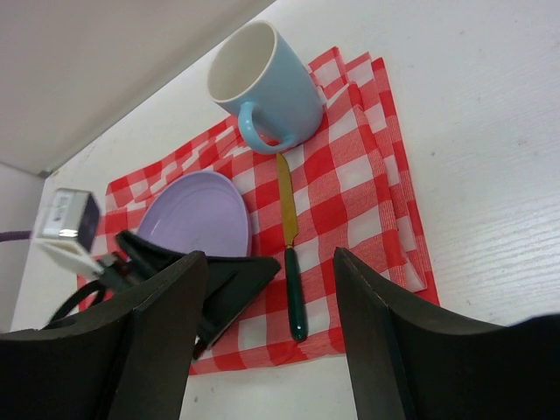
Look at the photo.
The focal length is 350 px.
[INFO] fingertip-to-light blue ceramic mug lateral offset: 9 millimetres left
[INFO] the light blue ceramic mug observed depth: 274 millimetres
